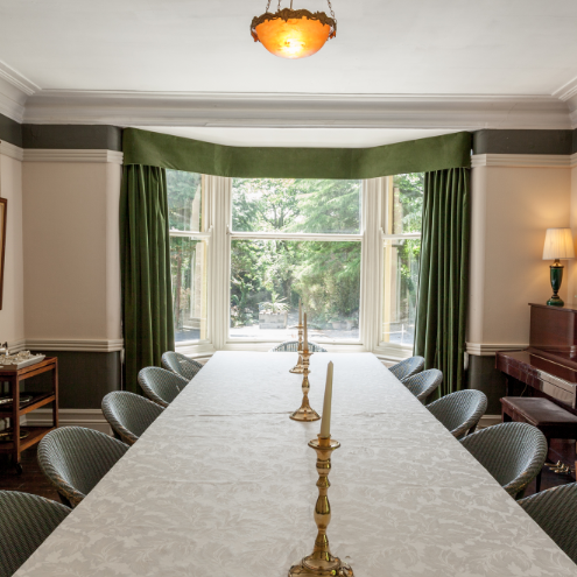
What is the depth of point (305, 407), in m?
2.320
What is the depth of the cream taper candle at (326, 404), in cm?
112.3
